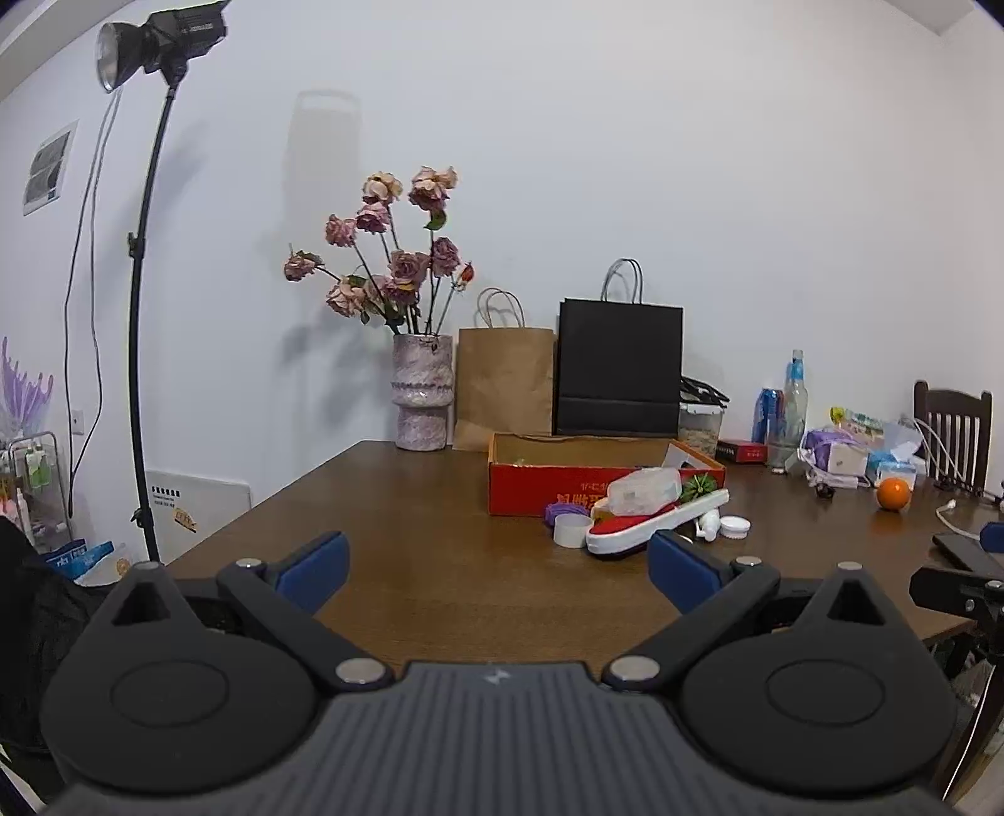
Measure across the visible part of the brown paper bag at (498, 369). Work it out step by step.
True size ≈ 20.7 cm
Edges: (456, 368), (552, 372)
Size in the image = √((552 - 456)² + (372 - 368)²) = 96 px
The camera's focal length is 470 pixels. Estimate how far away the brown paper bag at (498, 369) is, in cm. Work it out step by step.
Depth = focal length × true size / size in the image = 470 × 20.7 / 96 = 101.3 cm
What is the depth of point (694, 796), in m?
0.03
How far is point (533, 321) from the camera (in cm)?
101.4
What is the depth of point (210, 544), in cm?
43.7
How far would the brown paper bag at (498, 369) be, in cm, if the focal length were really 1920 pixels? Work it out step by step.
Depth = focal length × true size / size in the image = 1920 × 20.7 / 96 = 414.0 cm
